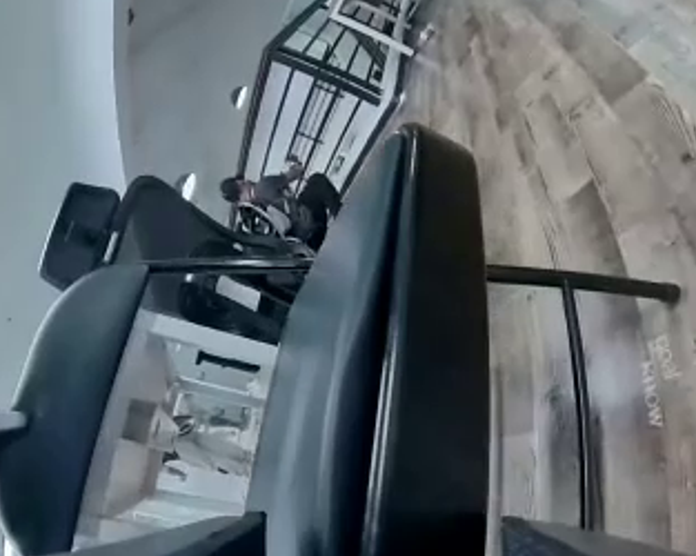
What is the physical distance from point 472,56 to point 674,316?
1427 millimetres

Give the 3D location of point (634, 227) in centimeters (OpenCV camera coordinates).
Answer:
(43.3, -9.9, 42.4)

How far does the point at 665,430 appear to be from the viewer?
10.58 inches

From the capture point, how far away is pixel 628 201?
1.474 ft

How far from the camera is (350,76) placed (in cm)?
243.5

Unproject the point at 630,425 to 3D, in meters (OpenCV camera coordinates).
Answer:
(0.359, 0.170, 0.313)

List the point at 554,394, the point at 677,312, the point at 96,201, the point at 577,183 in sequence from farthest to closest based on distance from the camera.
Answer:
the point at 96,201, the point at 577,183, the point at 554,394, the point at 677,312

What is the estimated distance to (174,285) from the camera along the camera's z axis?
43.75 inches

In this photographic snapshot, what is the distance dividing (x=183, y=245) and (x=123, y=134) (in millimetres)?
2649

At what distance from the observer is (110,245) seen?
915 millimetres

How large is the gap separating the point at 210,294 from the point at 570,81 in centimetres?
121.5

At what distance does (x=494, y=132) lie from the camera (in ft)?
3.058

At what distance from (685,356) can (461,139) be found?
1.020m

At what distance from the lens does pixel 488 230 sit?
79.5 centimetres

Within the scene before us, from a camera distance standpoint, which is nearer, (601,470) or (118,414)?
(601,470)

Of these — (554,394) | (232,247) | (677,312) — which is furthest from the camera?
(232,247)

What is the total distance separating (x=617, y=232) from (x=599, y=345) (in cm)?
19.0

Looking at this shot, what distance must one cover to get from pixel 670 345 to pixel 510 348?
11.85 inches

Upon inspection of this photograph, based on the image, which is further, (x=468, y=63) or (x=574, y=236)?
(x=468, y=63)

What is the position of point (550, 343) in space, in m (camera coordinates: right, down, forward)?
(0.340, 0.099, 0.500)

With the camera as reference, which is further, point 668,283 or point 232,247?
point 232,247

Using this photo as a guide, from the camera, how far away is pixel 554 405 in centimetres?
44.3

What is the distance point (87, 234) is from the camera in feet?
2.858
